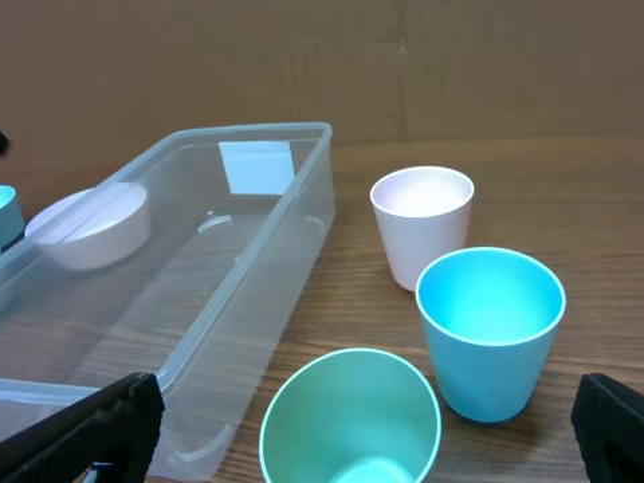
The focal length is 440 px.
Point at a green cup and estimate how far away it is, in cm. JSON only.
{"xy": [352, 430], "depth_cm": 23.0}
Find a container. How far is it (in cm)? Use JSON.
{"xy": [175, 314], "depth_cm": 37.7}
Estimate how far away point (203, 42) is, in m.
0.598
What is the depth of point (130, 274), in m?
0.407
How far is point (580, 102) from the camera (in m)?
0.542
